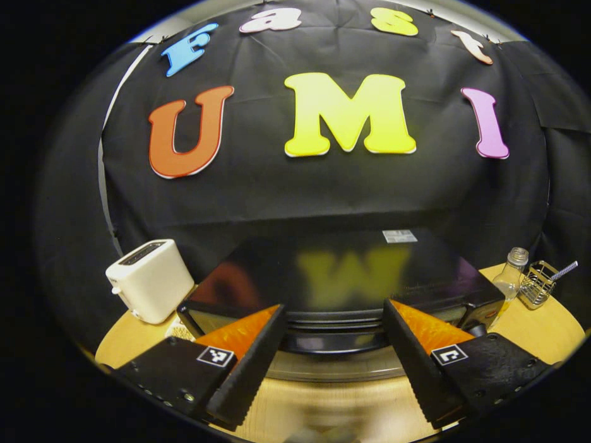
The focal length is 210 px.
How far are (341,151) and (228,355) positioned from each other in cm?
44.5

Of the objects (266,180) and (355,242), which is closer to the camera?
(355,242)

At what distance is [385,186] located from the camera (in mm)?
417

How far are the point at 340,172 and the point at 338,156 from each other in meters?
0.04

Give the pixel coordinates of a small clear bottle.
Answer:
(511, 277)

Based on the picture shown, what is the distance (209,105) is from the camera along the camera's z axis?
1.390 ft

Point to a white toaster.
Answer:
(149, 281)

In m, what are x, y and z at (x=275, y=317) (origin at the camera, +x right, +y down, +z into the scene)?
(-0.016, 0.073, 0.123)

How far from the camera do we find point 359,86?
1.231ft

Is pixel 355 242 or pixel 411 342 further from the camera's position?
pixel 355 242

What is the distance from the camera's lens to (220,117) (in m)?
0.43

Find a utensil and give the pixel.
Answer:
(537, 283)

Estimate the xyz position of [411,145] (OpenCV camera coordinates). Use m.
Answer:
(0.265, -0.210, 0.388)

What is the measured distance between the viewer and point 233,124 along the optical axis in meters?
0.43

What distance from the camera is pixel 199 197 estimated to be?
478 millimetres

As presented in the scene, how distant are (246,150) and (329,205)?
0.24 metres

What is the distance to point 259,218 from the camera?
46.8 centimetres

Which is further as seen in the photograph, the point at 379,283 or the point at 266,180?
the point at 266,180

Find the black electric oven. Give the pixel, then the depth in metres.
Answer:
(338,277), 0.181 metres

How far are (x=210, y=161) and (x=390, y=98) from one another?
18.83 inches

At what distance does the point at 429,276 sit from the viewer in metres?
0.15
